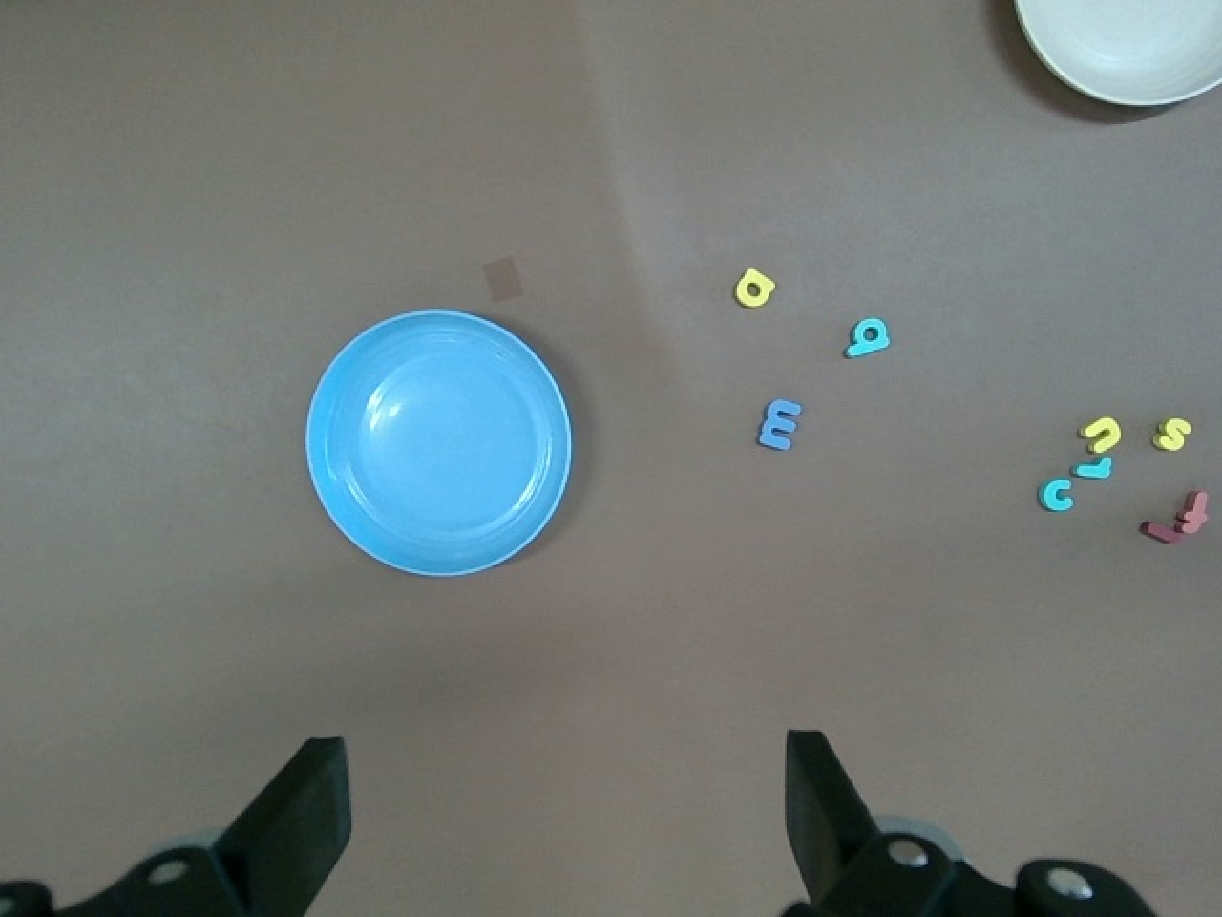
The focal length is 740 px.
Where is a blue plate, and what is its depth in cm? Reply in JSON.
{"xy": [440, 444], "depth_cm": 56.9}
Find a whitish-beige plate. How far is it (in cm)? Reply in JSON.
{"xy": [1129, 50], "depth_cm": 53.8}
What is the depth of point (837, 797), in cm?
12.1
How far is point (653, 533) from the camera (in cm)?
58.1
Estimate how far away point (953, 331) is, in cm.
56.3
